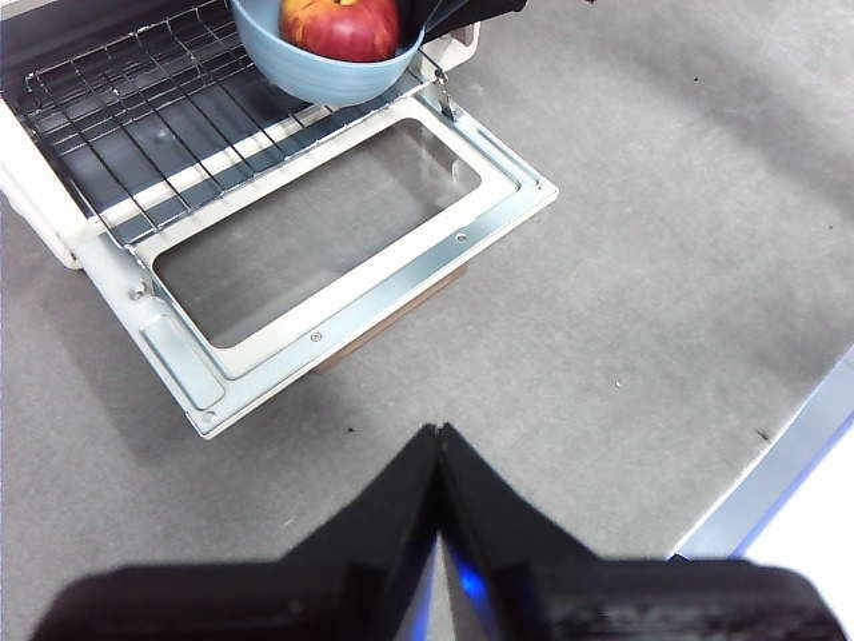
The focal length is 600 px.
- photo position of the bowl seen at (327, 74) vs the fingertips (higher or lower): higher
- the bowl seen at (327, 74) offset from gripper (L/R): 0.07m left
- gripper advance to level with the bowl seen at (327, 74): 0.28m
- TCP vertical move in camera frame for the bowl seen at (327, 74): up
